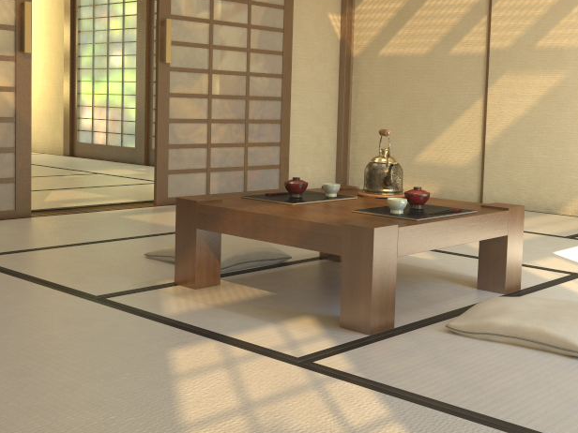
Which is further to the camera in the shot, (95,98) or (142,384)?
(95,98)

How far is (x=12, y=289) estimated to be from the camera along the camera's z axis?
3.24 metres

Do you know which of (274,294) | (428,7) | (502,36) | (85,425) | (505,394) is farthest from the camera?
(428,7)

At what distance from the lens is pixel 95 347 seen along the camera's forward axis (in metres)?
2.52

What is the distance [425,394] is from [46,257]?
2266 mm

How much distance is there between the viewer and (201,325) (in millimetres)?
2774

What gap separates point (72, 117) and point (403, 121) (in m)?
4.98

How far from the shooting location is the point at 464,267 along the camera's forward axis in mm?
3856

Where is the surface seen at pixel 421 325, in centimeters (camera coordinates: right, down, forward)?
(45, 37, 283)

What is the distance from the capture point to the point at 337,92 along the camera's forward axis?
285 inches

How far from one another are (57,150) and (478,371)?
9043mm

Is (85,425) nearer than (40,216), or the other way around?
(85,425)

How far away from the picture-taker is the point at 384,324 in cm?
274

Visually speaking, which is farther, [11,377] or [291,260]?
[291,260]

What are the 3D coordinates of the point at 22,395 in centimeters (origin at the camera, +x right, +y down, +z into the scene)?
(-65, 44, 211)

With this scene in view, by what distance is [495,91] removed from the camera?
6259 millimetres

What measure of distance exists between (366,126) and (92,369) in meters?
5.17

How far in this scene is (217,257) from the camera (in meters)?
3.35

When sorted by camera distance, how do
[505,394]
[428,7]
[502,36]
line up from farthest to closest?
[428,7] > [502,36] > [505,394]

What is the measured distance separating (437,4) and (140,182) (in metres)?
2.98

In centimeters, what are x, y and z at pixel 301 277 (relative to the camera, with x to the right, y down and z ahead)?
(6, 26, 355)

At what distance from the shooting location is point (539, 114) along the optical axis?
6.03 meters

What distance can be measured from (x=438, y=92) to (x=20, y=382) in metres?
5.04
